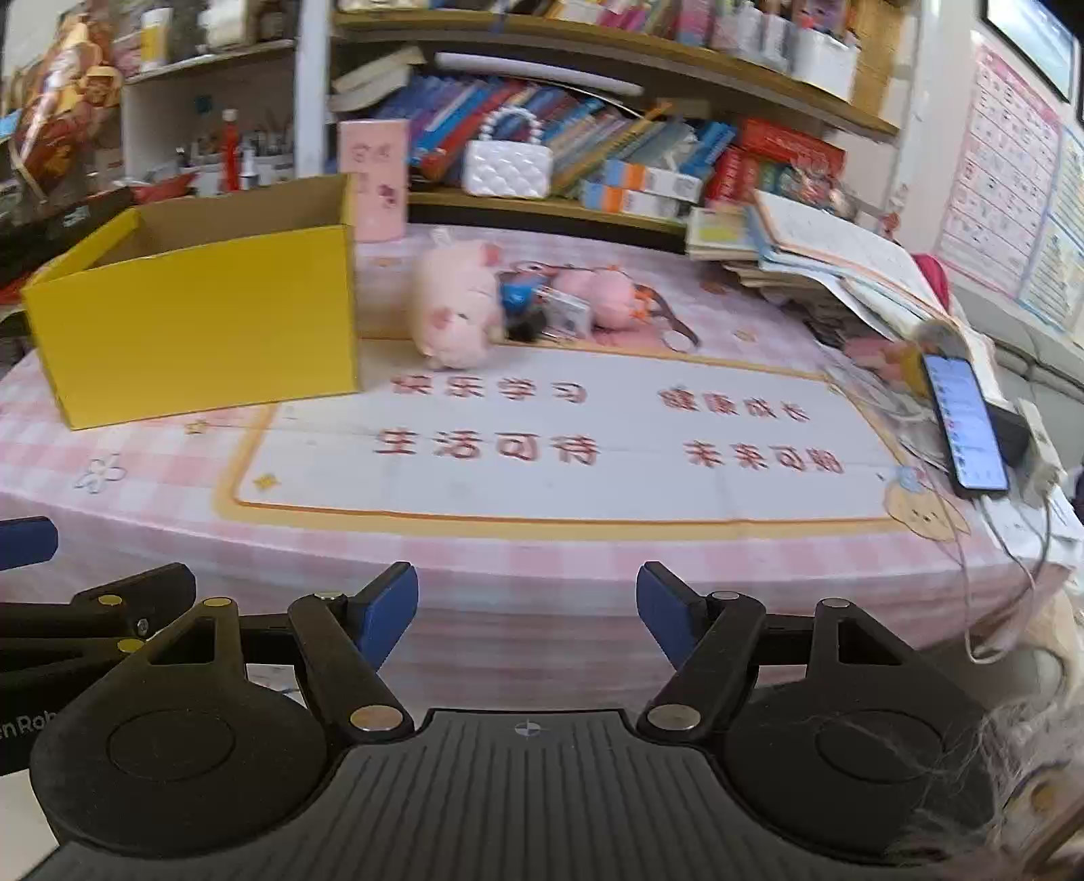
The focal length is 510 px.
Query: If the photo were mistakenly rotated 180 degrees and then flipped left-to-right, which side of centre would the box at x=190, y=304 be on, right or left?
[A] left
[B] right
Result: A
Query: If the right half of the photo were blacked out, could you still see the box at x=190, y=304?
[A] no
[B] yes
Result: B
